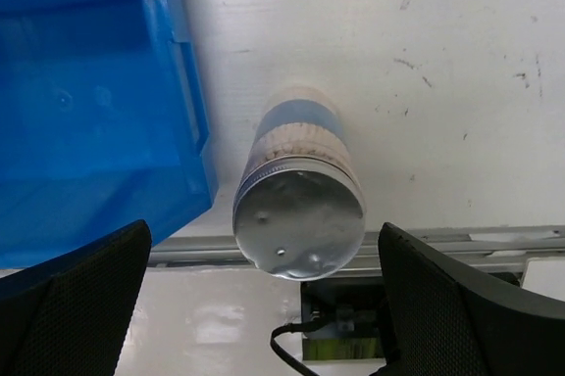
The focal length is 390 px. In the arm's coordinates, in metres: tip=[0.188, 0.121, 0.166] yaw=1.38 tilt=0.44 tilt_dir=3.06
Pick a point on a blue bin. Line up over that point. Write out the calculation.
Blue bin: pixel (86, 123)
Spot straight below the gripper: (266, 213)
Offset right in the picture ≈ -0.155 m
Offset up in the picture ≈ -0.006 m (measured in the arm's xy plane; from this camera angle, the point appears above the landing spot)
Picture right, in the arm's axes = (cos(yaw), sin(yaw)) = (cos(1.38), sin(1.38)) = (0.190, 0.982)
Picture up, in the arm's axes = (-sin(yaw), cos(yaw)) = (-0.982, 0.190)
Move = offset right × picture right + offset up × picture up = -0.155 × (0.190, 0.982) + (-0.006) × (-0.982, 0.190) = (-0.024, -0.153) m
Target = tip + move = (0.188, 0.121) + (-0.024, -0.153) = (0.164, -0.032) m
Length of the move = √((-0.024)² + (-0.153)²) = 0.155 m
Already lined up (within 0.02 m)? 0.155 ≥ 0.02, so no
